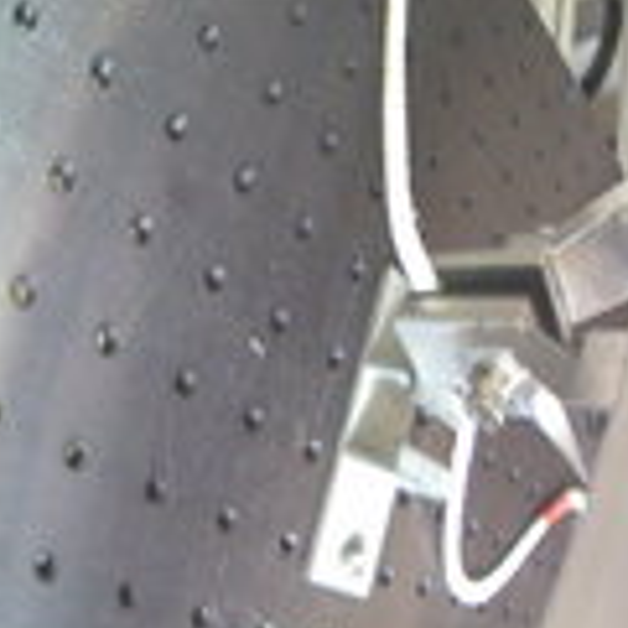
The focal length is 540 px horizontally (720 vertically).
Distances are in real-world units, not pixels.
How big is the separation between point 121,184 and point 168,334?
3.3 cm

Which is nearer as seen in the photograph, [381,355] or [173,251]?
[173,251]

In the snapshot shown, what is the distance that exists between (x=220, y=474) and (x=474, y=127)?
15.2 cm

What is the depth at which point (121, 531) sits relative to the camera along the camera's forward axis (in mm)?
134

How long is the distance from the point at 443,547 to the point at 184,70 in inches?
6.57

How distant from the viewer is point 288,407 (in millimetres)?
166

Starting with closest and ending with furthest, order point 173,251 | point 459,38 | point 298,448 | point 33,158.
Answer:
point 33,158
point 173,251
point 298,448
point 459,38

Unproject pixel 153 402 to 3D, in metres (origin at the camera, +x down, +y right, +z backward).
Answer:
(0.018, -0.043, -0.140)

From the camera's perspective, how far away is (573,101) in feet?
0.928

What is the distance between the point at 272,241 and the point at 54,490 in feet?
0.268

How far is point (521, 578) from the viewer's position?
0.252 m

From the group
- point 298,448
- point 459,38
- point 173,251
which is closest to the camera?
point 173,251

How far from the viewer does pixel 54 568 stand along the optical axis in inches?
4.89

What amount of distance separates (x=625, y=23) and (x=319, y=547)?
579 mm

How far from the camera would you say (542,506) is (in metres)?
0.262

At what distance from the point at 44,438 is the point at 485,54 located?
8.32 inches

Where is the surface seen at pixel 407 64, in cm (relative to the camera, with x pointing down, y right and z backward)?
(-7.1, 3.6, -19.8)

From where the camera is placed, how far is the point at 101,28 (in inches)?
5.08

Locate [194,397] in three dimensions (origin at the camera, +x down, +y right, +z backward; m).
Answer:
(0.017, -0.033, -0.147)

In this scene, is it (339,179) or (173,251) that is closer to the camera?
(173,251)

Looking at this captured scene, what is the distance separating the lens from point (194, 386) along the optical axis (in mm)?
147

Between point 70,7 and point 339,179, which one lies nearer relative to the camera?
point 70,7

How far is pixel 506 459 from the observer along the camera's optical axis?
0.783 feet
